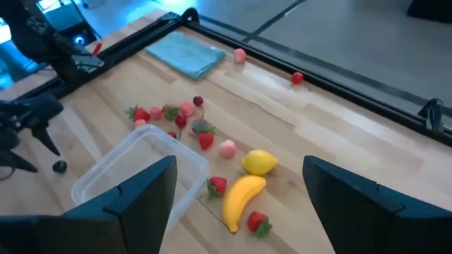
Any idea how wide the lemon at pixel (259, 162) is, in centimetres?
about 4.6cm
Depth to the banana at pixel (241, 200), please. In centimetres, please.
about 36.1cm
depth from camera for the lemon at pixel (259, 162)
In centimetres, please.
about 38.8cm
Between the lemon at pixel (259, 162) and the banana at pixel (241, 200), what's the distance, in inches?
about 2.7in
